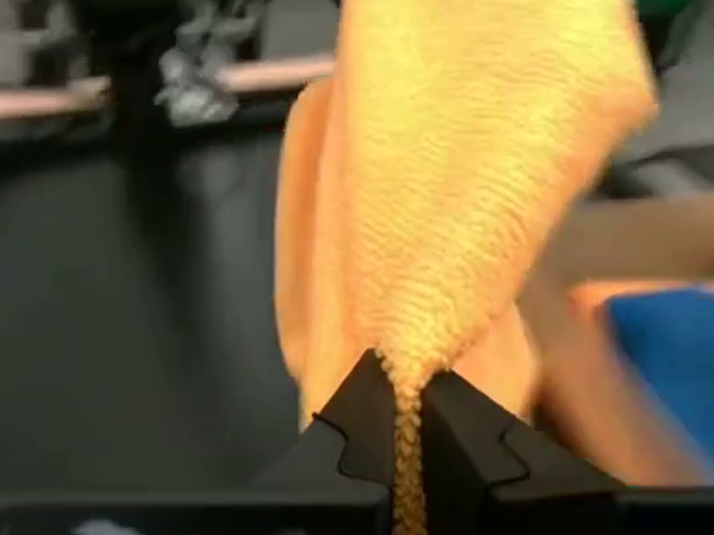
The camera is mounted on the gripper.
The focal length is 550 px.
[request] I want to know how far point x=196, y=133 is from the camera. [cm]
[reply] It's about 51.4 cm away.
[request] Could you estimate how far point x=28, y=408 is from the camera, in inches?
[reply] Approximately 10.9 in.
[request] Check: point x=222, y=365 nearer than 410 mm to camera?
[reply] yes
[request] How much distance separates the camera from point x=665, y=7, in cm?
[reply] 257.6 cm or so.
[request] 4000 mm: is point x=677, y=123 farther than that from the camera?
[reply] no
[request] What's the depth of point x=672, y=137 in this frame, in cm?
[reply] 246.3 cm, roughly.
